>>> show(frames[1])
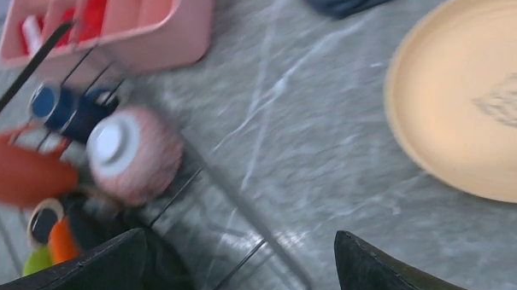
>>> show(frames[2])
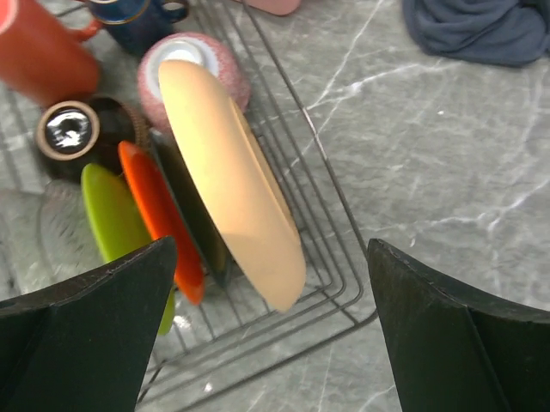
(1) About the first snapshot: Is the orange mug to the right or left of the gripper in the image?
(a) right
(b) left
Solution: (b) left
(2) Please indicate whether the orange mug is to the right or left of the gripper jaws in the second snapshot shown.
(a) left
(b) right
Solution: (a) left
